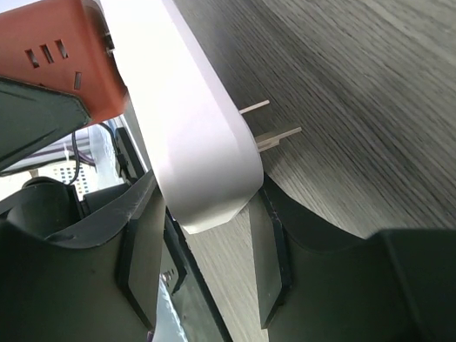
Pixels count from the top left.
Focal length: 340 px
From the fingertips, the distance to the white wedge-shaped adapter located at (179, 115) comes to 48 mm.
